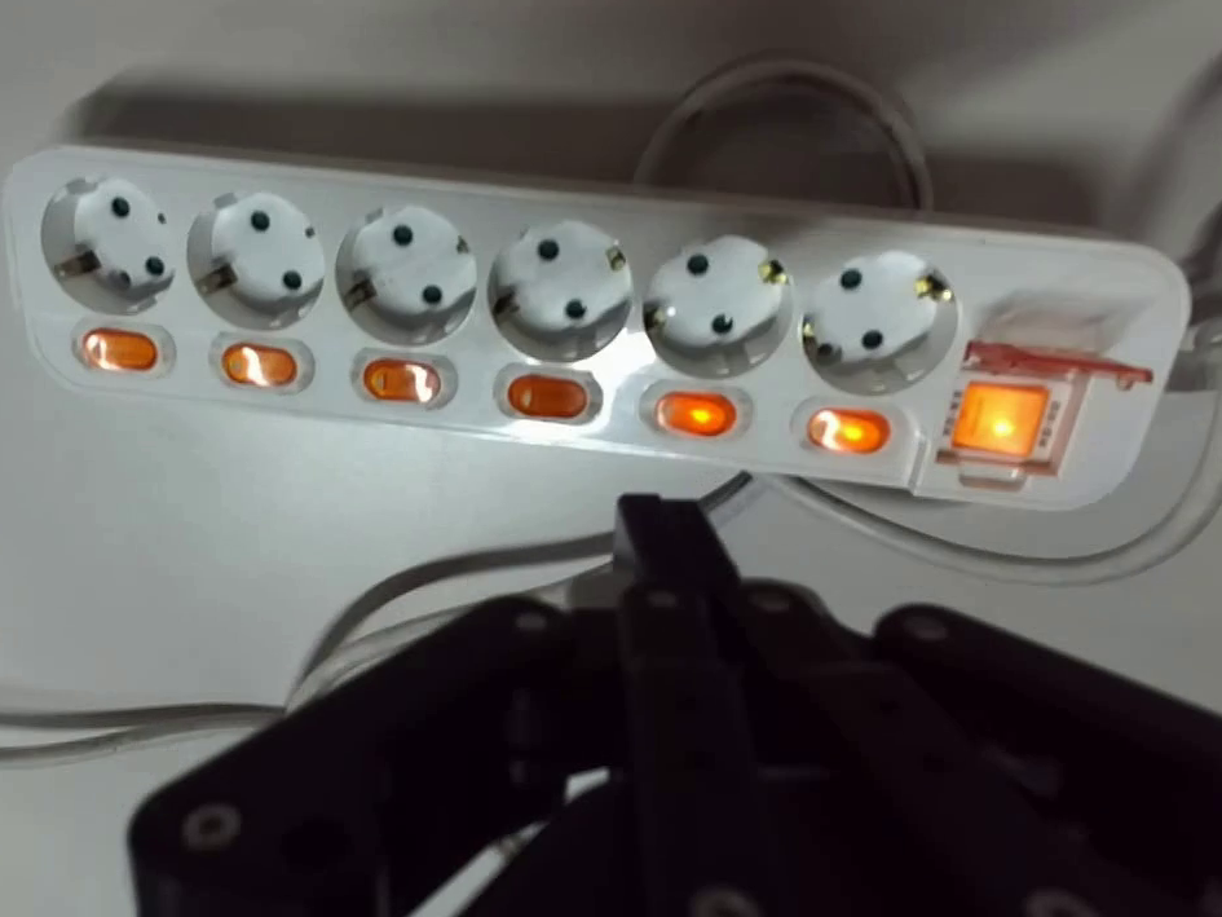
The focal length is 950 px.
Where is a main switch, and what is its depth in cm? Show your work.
Pixel: (1001, 419)
Endpoints: (958, 412), (1042, 427)
Apparent span = √((1042 - 958)² + (427 - 412)²) = 85 px
Real span ≈ 2.3 cm
Distance = focal length × real span / apparent span = 950 × 2.3 / 85 = 25.7 cm
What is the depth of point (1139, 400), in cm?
25.1
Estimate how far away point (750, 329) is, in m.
0.273
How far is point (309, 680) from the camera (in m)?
0.364
